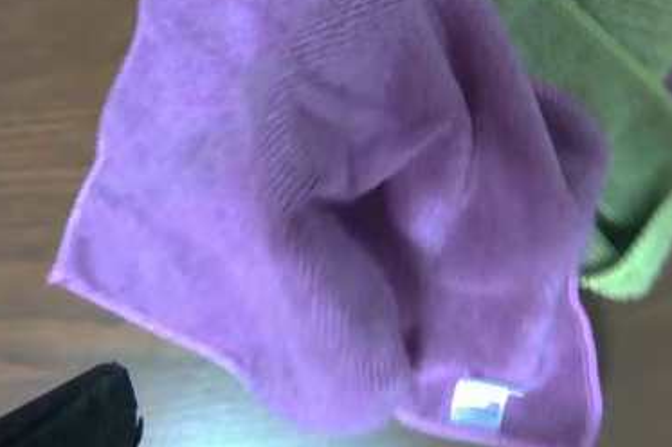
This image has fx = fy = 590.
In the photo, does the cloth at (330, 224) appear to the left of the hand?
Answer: yes
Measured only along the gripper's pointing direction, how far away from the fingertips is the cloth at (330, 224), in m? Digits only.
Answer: 0.071
